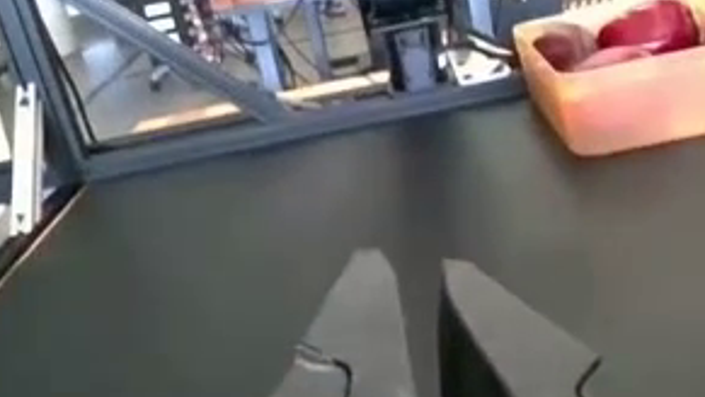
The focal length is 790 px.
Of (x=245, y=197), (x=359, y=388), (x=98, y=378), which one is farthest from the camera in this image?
(x=245, y=197)

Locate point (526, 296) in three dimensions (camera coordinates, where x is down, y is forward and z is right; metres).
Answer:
(0.053, 0.429, 0.095)

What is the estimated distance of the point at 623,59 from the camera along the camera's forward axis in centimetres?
57.8

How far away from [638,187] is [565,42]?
0.20m

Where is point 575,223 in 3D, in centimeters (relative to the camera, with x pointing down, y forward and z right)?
(1.6, 48.9, 13.9)

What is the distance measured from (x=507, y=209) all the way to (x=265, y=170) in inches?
9.96

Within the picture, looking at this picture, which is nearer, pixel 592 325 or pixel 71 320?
pixel 592 325

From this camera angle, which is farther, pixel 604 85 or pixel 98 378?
pixel 604 85

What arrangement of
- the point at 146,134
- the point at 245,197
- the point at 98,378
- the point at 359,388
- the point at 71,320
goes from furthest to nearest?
the point at 146,134 > the point at 245,197 > the point at 71,320 > the point at 98,378 > the point at 359,388

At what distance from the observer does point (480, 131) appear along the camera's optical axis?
26.47 inches

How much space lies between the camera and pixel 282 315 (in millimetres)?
469

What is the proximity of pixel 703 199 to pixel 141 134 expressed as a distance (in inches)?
22.48

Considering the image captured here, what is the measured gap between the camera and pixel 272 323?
0.46 meters

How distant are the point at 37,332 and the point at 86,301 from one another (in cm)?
4.0

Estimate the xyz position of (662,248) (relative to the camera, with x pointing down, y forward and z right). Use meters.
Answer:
(0.028, 0.441, 0.174)

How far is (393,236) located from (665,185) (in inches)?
7.09

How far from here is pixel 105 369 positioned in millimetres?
459

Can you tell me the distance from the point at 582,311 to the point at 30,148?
1.802ft

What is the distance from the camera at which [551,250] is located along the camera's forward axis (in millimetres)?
467

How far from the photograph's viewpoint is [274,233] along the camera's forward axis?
0.58 m

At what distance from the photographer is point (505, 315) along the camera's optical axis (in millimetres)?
92

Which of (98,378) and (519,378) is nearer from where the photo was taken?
(519,378)

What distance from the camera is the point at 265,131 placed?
77.3 centimetres
